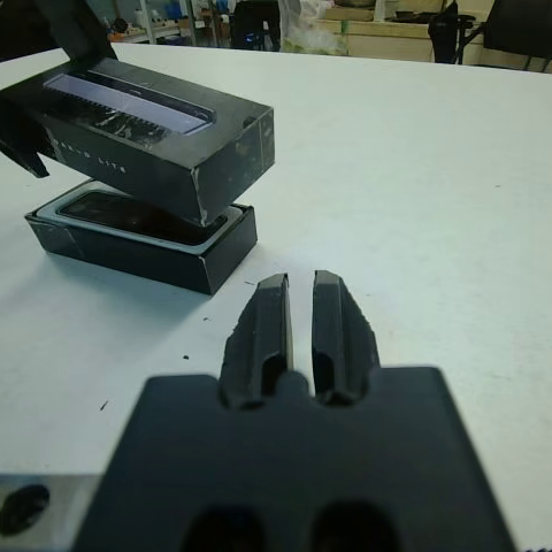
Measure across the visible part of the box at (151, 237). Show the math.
Actual size ≈ 11.2 cm
Edge pixels: (26, 218), (248, 253)
Size in pixels = √((248 - 26)² + (253 - 218)²) = 225 px
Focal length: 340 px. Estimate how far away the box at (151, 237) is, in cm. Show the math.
Depth = focal length × actual size / size in pixels = 340 × 11.2 / 225 = 16.9 cm
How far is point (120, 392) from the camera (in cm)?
12.3
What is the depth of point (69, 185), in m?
0.24
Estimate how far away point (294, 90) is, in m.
0.42
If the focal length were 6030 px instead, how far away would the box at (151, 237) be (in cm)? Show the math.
Depth = focal length × actual size / size in pixels = 6030 × 11.2 / 225 = 300.2 cm
